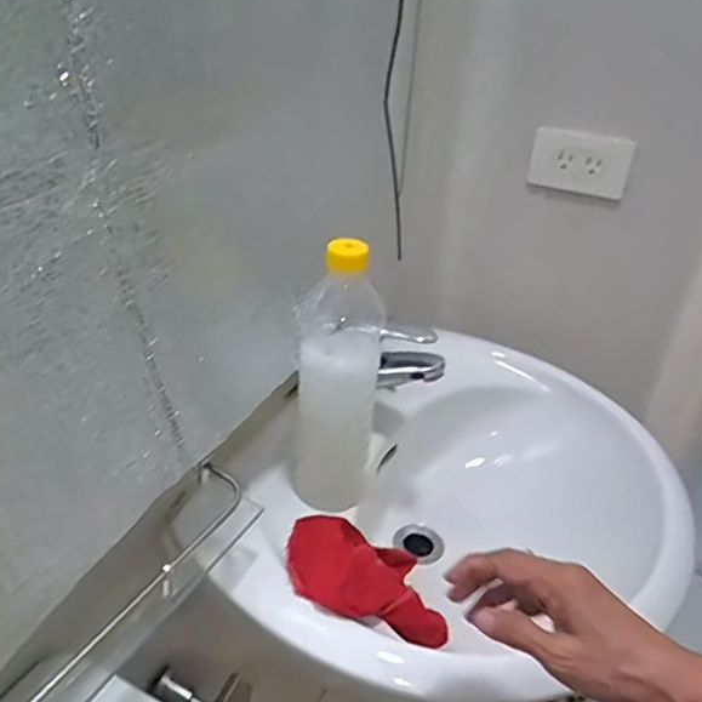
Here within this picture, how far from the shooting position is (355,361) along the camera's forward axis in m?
0.607

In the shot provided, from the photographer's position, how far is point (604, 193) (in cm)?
87.8

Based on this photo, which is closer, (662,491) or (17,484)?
(17,484)

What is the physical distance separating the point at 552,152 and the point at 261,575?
621 millimetres

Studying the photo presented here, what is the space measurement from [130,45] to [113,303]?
0.155 meters

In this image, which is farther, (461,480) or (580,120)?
(580,120)

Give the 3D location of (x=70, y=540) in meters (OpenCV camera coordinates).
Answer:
(-0.172, 0.116, 0.410)

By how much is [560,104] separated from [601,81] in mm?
79

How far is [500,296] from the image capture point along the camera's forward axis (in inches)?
47.01

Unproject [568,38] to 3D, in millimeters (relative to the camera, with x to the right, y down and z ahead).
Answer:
(343, -493, 1094)

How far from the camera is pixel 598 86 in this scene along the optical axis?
108.3cm

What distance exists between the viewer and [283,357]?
621 millimetres

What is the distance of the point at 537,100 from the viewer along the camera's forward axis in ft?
3.869

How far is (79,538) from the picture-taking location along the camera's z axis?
416mm

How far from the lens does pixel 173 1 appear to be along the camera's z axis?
16.65 inches

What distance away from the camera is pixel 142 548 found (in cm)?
62.5

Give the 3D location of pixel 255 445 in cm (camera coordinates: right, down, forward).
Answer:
(-10.3, 10.2, 72.5)

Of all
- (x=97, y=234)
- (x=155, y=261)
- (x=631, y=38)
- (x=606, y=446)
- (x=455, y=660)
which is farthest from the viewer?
(x=631, y=38)

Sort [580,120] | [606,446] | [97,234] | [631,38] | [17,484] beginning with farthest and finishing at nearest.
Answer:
[580,120], [631,38], [606,446], [97,234], [17,484]

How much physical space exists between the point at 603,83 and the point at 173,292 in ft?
2.807

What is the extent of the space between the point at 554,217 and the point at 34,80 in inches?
34.15

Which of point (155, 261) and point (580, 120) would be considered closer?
point (155, 261)

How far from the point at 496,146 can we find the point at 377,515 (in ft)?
2.155
